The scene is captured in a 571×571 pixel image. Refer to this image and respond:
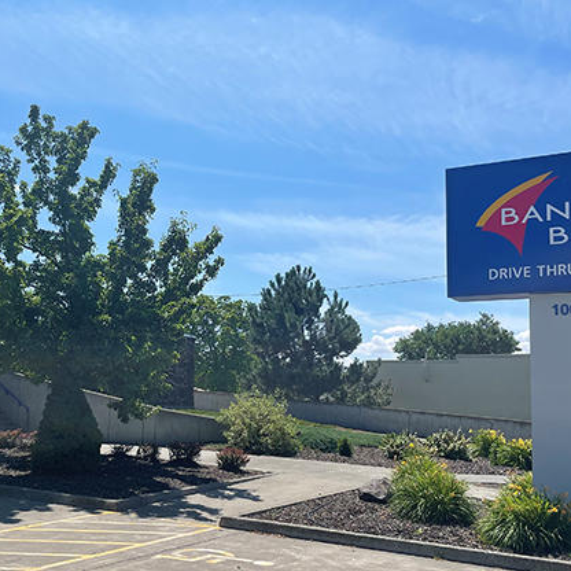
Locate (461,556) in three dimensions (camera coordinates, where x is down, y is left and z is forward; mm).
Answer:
(3583, -2324, 9949)

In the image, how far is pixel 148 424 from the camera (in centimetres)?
2433

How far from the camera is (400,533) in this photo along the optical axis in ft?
36.1

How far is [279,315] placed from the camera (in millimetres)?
41705

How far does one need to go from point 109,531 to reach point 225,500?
10.9 ft

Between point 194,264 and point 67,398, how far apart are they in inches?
160

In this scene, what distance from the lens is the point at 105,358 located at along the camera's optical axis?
15.1 m

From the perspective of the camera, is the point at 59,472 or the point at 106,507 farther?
the point at 59,472

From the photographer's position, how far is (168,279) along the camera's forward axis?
16.7 meters

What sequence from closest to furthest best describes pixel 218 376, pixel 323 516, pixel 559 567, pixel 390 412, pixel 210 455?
pixel 559 567 < pixel 323 516 < pixel 210 455 < pixel 390 412 < pixel 218 376

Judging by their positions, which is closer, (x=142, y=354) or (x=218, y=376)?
(x=142, y=354)

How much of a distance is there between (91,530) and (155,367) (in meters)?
5.09

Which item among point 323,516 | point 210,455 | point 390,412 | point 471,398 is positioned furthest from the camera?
point 471,398

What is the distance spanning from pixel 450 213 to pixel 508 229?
111 cm

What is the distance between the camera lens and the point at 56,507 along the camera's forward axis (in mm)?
13222

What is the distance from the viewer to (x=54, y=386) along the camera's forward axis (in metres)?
16.3

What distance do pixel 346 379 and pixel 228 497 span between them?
27.1m

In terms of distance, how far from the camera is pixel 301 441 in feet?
78.9

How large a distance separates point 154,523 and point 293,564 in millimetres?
3338

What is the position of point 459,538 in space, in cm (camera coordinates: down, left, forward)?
(359, -246, 1068)

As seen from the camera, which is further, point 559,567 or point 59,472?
point 59,472

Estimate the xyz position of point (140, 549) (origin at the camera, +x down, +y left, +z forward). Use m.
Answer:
(3.59, 1.97, 9.99)

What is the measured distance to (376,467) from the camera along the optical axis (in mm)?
20328
